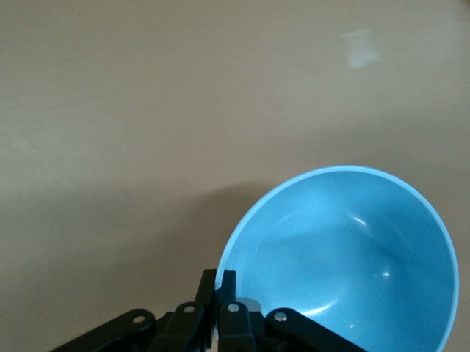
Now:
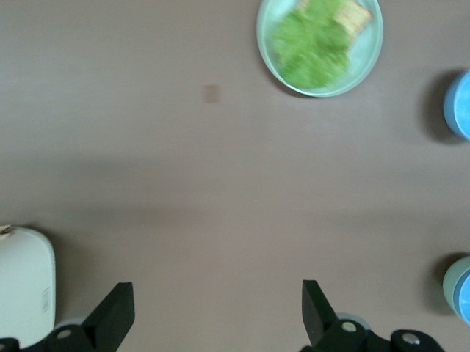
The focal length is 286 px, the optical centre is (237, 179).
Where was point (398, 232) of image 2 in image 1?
out of view
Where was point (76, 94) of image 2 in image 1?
[109, 115]
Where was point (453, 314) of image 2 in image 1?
out of view
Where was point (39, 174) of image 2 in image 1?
[70, 286]
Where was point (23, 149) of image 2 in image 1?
[31, 248]
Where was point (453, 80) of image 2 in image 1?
out of view
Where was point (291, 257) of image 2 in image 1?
out of view
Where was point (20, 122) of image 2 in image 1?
[14, 196]
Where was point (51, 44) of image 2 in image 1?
[41, 28]
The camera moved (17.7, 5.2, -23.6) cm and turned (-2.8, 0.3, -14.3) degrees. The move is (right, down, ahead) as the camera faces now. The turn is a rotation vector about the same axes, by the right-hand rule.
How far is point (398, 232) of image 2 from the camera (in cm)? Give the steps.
In image 1: out of view, so can't triangulate
Depth by eye: about 54.5 cm
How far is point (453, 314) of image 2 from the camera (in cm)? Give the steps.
In image 1: out of view, so can't triangulate
Depth by eye: about 58.6 cm
